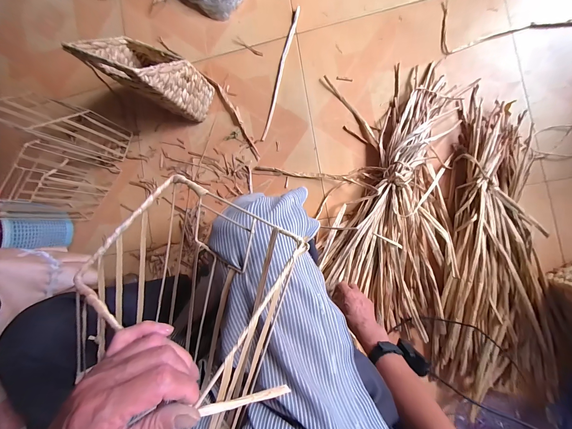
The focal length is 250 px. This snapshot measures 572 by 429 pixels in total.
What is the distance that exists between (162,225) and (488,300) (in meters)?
0.97

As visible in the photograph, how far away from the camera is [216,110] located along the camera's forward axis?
82.4 centimetres

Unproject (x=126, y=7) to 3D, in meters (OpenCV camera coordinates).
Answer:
(-0.565, -0.732, 0.887)

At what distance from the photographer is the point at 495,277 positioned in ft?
2.10

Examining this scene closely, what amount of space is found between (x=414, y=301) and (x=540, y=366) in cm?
33.7

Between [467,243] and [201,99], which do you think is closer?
[467,243]

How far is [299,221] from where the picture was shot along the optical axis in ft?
1.14

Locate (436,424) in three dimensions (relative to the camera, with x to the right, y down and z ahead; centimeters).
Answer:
(19.7, 27.5, 32.9)

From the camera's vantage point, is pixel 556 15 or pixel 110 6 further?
pixel 110 6

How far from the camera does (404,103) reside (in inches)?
29.04

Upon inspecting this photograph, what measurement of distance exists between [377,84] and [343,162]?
9.84 inches

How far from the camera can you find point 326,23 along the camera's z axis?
2.570ft

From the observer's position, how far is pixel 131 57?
72.4 cm

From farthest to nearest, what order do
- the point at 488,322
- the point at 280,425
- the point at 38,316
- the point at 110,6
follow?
the point at 110,6
the point at 488,322
the point at 38,316
the point at 280,425

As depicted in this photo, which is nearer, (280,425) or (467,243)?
(280,425)

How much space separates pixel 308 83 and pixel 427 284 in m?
0.69

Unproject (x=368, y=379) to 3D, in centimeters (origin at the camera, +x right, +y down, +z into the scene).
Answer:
(11.0, 22.1, 33.6)

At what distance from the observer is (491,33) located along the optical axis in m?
0.72

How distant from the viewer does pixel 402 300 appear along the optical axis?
70.6cm

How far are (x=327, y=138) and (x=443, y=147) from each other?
334mm

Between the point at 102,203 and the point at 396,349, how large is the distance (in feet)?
3.22

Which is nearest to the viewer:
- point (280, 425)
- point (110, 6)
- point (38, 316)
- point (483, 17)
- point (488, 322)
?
point (280, 425)

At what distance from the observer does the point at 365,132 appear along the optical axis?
0.76 metres
